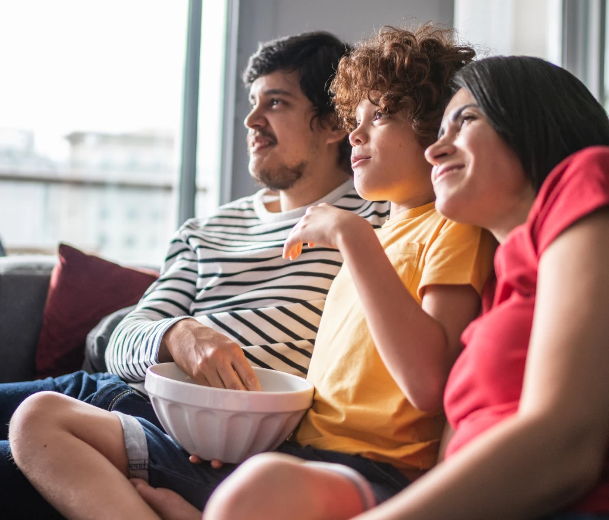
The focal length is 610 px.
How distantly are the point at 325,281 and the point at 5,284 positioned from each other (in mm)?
996

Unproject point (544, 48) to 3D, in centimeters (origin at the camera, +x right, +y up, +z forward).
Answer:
(97, 86, 245)

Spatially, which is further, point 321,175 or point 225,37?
point 225,37

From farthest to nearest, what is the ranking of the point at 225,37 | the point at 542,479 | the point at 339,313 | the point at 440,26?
the point at 225,37 → the point at 440,26 → the point at 339,313 → the point at 542,479

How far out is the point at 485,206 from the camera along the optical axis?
810 mm

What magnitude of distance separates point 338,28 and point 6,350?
1478 mm

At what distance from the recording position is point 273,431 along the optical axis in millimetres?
906

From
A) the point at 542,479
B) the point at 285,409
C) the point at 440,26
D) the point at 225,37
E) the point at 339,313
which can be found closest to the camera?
the point at 542,479

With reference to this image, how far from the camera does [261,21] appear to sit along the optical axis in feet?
7.11

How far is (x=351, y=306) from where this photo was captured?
1026 millimetres

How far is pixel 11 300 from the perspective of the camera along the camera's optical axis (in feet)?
5.61

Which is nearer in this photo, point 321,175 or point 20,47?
point 321,175

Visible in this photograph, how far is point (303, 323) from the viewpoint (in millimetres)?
1229

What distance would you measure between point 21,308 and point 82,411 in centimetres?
85

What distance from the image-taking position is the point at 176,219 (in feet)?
8.18

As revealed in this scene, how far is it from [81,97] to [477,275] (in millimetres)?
2177

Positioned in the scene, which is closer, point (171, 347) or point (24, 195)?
point (171, 347)

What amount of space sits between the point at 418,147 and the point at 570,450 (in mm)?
613

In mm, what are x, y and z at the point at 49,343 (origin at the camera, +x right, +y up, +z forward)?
(-704, -230, 1669)

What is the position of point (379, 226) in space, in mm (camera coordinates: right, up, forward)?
(163, 71, 1310)

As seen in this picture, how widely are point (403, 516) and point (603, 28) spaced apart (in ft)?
7.76

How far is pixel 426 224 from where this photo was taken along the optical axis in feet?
3.30

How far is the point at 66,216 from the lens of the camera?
8.80 feet
